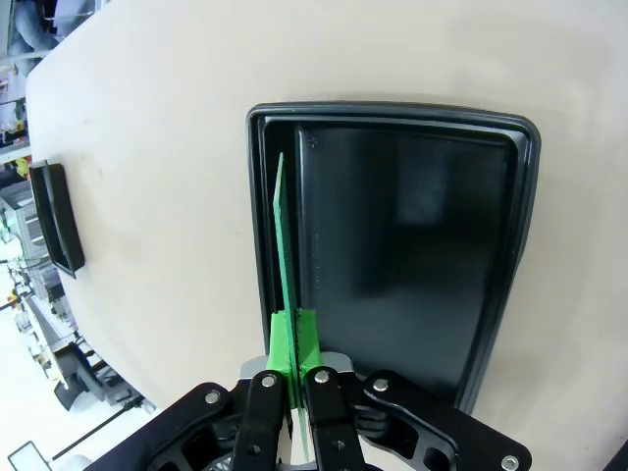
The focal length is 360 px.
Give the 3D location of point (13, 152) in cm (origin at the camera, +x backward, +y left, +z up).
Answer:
(-140.9, 166.6, 49.6)

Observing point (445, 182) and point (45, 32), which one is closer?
point (445, 182)

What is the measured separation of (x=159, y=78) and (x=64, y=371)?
123.51 inches

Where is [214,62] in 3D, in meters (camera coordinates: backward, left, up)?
(-0.214, 0.068, 0.122)

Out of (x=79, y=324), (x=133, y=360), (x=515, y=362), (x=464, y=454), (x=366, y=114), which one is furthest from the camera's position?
(x=79, y=324)

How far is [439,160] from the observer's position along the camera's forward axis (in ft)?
0.52

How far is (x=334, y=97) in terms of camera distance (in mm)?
179

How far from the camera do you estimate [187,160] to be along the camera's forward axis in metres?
0.26

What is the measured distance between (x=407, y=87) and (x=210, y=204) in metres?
0.17

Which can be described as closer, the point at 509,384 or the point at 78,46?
the point at 509,384

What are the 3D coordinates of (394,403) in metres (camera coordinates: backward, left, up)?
(-0.094, -0.023, -0.047)

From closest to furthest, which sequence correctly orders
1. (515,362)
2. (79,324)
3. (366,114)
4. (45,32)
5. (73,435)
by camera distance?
(366,114), (515,362), (79,324), (45,32), (73,435)

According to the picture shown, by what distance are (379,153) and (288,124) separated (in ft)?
0.16

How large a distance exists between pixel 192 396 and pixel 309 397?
0.04 meters

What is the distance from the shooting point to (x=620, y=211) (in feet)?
0.39

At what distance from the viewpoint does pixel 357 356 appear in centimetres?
22.8

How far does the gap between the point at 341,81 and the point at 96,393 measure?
10.349 ft

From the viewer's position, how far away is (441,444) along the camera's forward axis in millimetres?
82

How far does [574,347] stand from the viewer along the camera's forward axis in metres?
0.15

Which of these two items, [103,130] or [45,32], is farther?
[45,32]

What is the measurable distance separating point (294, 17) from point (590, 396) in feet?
0.91

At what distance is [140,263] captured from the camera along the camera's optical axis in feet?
1.19

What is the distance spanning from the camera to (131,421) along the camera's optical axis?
2.81 m
